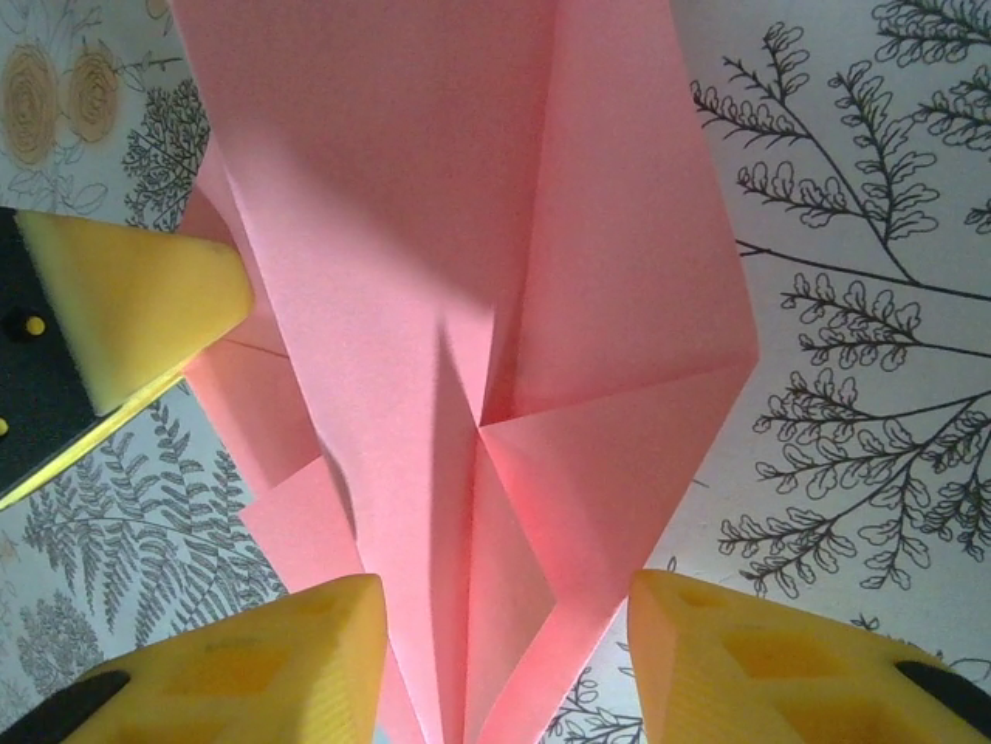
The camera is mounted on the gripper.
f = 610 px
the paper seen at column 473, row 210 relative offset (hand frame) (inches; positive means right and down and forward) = 0, -2, 2
